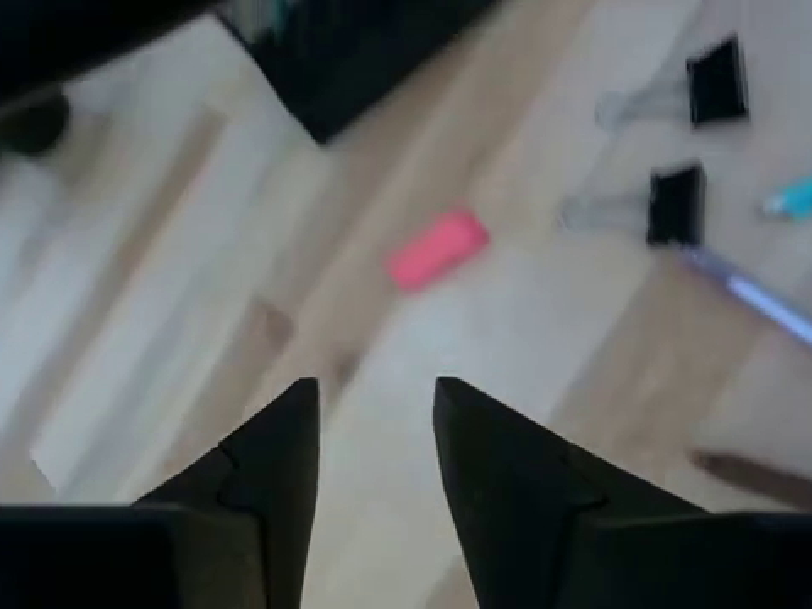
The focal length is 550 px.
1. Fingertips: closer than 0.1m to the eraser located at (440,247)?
nope
